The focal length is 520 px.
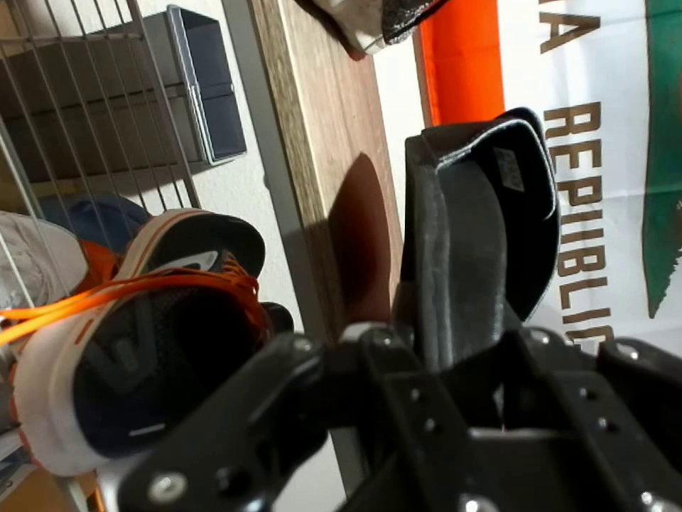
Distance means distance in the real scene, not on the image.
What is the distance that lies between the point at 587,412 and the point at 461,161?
0.091 meters

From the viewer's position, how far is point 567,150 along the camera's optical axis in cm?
82.1

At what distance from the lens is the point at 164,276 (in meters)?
0.380

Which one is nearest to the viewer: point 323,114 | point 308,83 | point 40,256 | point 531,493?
point 531,493

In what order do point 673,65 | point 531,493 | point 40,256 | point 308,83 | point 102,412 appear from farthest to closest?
point 673,65 → point 40,256 → point 102,412 → point 308,83 → point 531,493

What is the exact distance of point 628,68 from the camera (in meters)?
0.766

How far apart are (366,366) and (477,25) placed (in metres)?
0.778

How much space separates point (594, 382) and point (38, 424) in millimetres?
303

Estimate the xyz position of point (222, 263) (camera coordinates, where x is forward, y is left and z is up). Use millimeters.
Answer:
(442, 101, -6)

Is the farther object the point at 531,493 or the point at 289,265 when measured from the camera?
the point at 289,265

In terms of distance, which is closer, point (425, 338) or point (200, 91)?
point (425, 338)

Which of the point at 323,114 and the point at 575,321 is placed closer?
the point at 323,114

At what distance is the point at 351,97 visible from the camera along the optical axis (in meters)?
0.338

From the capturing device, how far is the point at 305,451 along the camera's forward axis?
0.121 meters

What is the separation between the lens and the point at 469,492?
0.240 ft

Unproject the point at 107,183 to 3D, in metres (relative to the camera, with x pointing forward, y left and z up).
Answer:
(0.849, 0.378, 0.118)

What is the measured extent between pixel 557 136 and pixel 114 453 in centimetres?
75.6

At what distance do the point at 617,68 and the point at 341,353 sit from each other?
32.23 inches

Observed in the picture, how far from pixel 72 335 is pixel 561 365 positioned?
299mm

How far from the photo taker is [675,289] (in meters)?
0.883

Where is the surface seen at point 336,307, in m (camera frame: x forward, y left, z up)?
(0.259, 0.002, -0.026)

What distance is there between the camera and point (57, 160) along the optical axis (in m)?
0.844

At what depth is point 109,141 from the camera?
81.4cm
